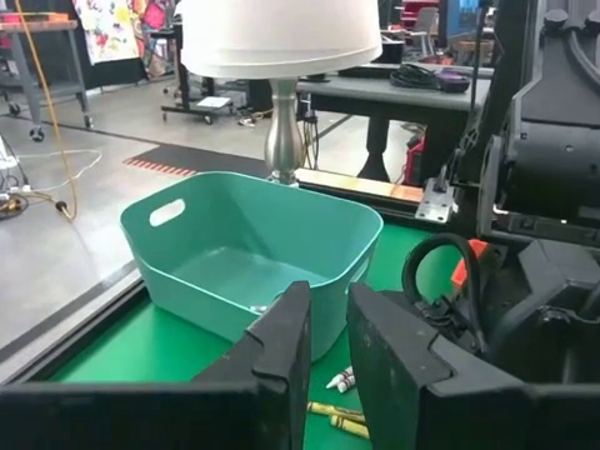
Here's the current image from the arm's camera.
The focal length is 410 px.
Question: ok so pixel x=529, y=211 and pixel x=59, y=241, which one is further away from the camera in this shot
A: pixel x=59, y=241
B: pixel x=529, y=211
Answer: A

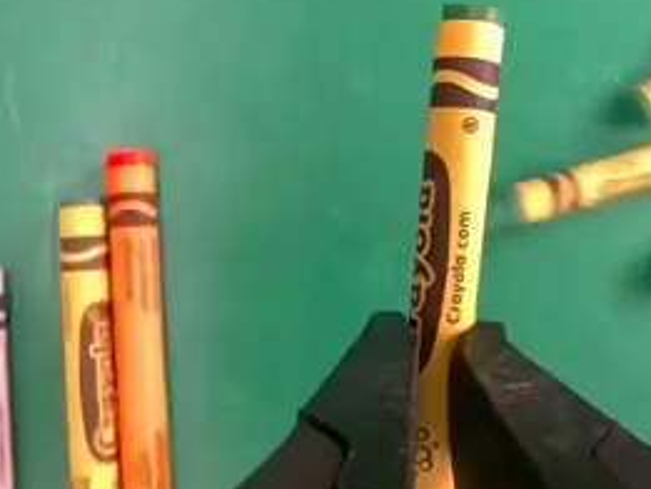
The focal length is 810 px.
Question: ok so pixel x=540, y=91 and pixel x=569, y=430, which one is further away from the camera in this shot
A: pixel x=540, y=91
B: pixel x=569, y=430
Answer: A

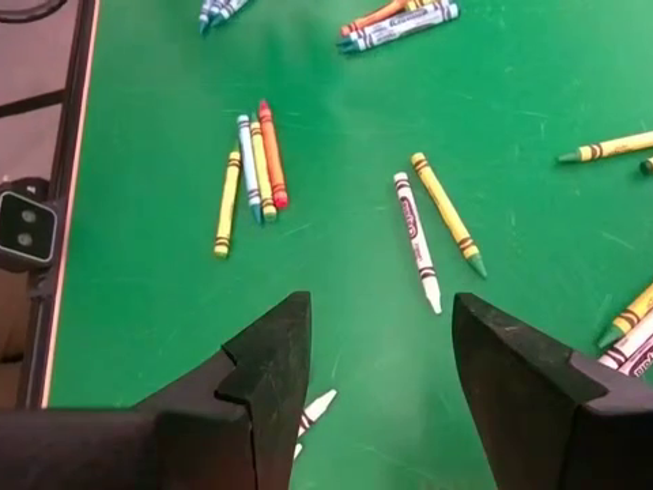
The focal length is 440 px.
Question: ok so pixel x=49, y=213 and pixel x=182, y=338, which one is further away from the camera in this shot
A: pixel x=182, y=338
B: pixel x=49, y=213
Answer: B

